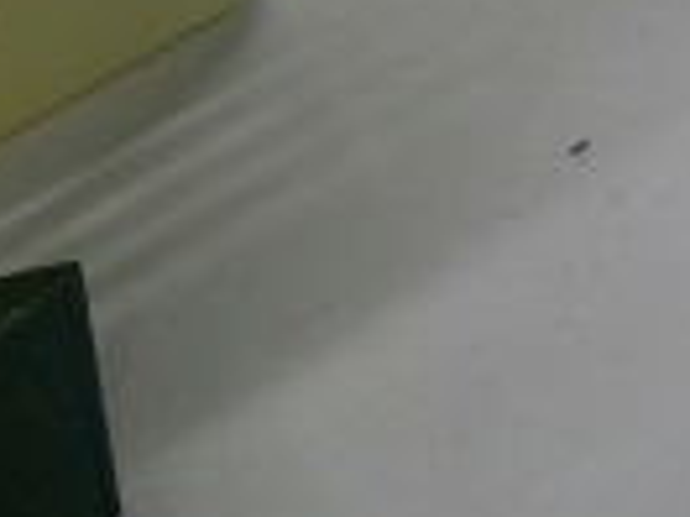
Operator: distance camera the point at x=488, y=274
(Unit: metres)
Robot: 0.105 metres.
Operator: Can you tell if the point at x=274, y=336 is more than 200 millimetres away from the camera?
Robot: No.
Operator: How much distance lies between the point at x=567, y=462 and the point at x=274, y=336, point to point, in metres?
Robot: 0.029 metres.
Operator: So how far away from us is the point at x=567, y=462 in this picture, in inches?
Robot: 3.8 inches.
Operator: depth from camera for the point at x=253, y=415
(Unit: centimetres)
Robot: 10.3 centimetres.
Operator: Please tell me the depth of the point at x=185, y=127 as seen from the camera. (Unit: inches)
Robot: 4.7 inches.
